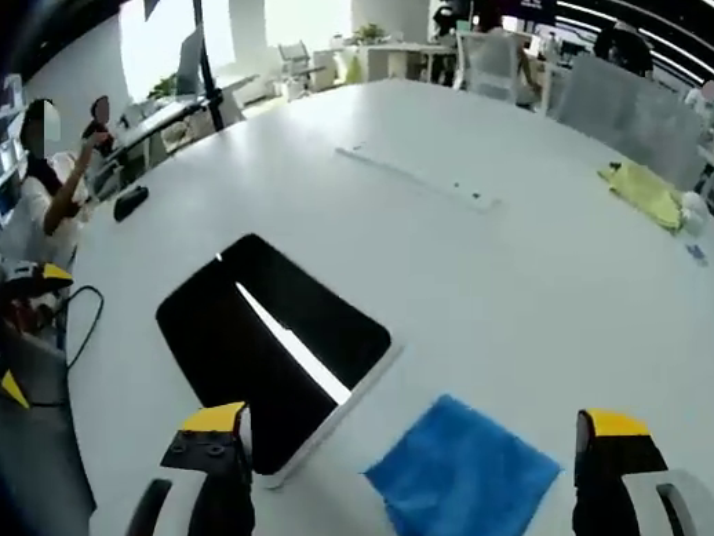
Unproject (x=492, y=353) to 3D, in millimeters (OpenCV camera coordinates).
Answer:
(107, 69, 208)

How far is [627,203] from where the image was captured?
0.34 meters

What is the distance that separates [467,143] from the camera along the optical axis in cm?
48.6

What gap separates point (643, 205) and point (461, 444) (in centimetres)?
53.6

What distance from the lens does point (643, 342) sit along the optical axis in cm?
17.9

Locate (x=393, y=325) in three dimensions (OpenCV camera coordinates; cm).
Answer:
(3.0, 4.8, 23.8)

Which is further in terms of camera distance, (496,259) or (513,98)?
(513,98)

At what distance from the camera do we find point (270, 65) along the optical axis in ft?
12.75

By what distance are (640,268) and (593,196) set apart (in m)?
0.17

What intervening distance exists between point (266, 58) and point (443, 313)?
5251 millimetres

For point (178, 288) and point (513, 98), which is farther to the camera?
point (513, 98)

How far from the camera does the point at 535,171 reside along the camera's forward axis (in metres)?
0.41

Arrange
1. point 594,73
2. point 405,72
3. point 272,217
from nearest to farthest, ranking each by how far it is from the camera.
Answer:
point 272,217, point 594,73, point 405,72

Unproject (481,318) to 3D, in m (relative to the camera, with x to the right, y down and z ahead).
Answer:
(0.107, 0.044, 0.232)

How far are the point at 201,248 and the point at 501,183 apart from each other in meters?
0.43

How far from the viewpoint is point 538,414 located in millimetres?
166

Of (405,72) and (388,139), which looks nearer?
(388,139)

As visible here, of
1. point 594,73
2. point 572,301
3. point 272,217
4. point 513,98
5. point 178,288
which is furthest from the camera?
point 513,98

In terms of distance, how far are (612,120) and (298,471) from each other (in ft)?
3.30

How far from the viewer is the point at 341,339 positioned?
228 millimetres

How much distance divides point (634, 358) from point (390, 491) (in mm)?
251

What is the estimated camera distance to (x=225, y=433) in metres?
0.08

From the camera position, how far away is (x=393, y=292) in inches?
10.32
